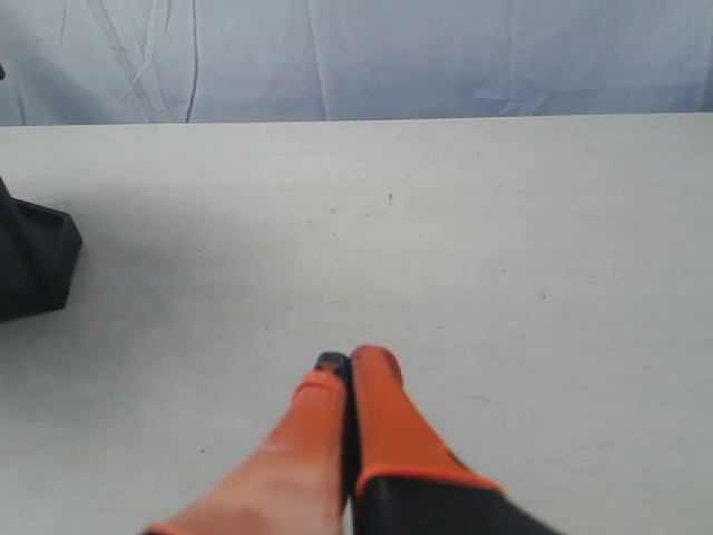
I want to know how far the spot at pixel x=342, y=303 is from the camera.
0.407 m.

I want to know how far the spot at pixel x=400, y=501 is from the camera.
0.065 m.

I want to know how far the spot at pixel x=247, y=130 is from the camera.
0.693 m.

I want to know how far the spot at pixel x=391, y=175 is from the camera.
0.560 m.

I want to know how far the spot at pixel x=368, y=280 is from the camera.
0.426 m.

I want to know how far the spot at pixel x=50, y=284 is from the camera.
0.424 m.

